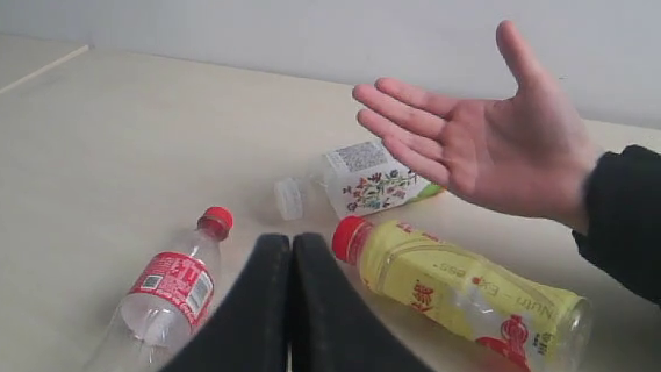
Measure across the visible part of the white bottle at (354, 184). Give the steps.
Actual span ≈ 6.9 cm
Edge pixels: (345, 148), (363, 214)
Span in the image = √((363 − 345)² + (214 − 148)²) = 68 px
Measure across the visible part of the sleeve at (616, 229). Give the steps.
Actual span ≈ 8.3 cm
Edge pixels: (616, 154), (616, 279)
Span in the image = 279 − 154 = 125 px
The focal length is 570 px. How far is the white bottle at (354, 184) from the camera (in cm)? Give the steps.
Distance = focal length × actual span ÷ span in the image = 570 × 6.9 ÷ 68 = 57.8 cm
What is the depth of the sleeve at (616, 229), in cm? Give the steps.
Distance = focal length × actual span ÷ span in the image = 570 × 8.3 ÷ 125 = 37.8 cm
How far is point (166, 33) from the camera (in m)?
1.010
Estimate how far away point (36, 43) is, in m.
1.182
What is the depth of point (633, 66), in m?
0.654
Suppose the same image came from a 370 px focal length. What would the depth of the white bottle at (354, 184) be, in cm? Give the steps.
Distance = focal length × actual span ÷ span in the image = 370 × 6.9 ÷ 68 = 37.5 cm
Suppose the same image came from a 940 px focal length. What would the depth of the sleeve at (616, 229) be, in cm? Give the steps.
Distance = focal length × actual span ÷ span in the image = 940 × 8.3 ÷ 125 = 62.4 cm
